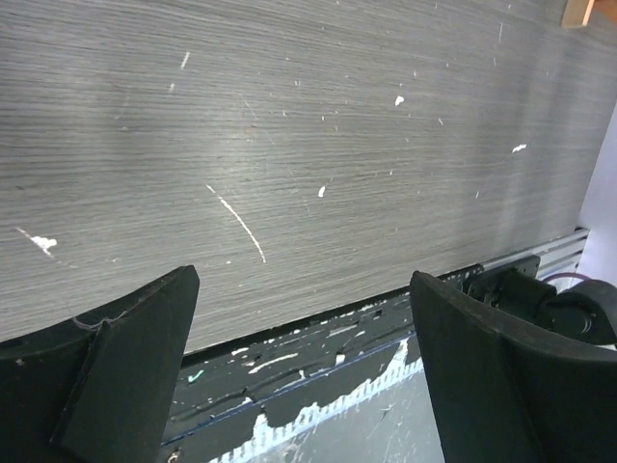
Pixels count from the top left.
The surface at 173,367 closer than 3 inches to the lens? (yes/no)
No.

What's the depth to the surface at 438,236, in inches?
About 16.7 inches.

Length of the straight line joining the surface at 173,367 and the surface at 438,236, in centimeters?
About 36.0 centimeters.

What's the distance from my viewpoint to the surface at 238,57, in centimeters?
About 23.4 centimeters.

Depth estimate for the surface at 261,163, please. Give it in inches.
About 10.5 inches.

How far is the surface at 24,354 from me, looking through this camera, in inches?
About 2.4 inches.

